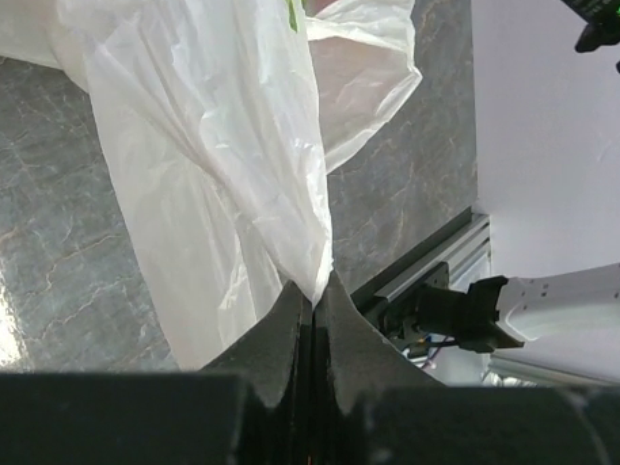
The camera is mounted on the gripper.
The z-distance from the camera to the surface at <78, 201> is 0.340 m.
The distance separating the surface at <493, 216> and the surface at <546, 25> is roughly 0.335 m.
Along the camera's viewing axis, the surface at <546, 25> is 0.801 m out.
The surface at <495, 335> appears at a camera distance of 0.633 m.
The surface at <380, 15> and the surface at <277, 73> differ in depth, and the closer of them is the surface at <277, 73>.
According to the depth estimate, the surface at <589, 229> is 0.872 m from the camera.
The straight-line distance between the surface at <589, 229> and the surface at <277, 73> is 0.878 m.
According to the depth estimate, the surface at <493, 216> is 0.962 m from the camera.
